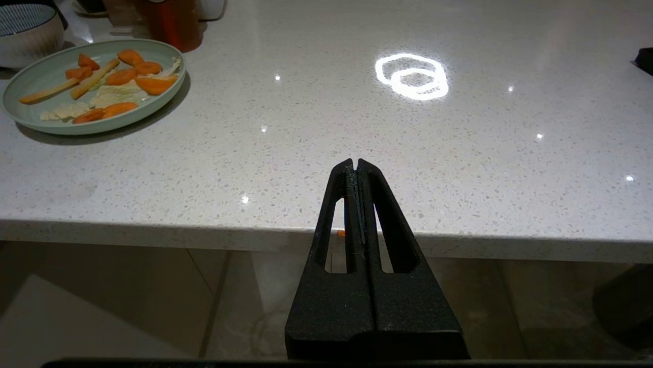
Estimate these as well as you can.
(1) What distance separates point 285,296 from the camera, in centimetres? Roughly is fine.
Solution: 118
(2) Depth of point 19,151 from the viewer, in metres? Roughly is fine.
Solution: 0.36
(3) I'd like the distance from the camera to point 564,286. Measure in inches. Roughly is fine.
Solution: 47
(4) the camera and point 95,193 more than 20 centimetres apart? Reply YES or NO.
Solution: YES
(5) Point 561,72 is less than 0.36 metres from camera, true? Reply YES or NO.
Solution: NO
